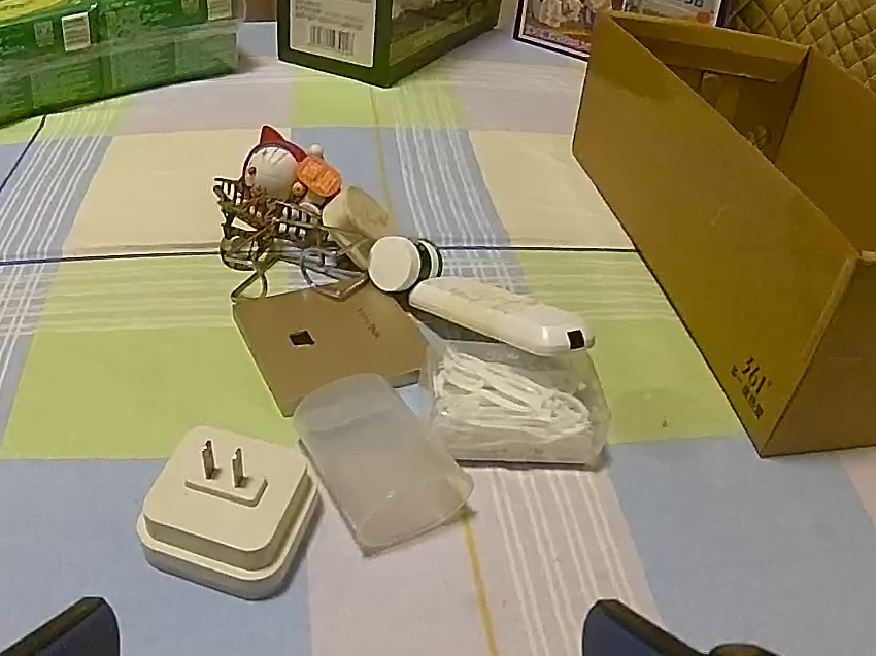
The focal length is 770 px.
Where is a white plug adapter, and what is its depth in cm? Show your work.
Pixel: (231, 506)
Endpoints: (154, 484), (305, 535)
Apparent size = sqrt((305 - 154)^2 + (535 - 484)^2) = 159 px
Physical size ≈ 6.4 cm
Distance = focal length * physical size / apparent size = 770 * 6.4 / 159 = 31.0 cm
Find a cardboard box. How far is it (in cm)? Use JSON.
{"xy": [855, 287], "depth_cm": 28.5}
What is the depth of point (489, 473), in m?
0.353
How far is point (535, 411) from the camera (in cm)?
35.0
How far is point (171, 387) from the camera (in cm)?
38.4
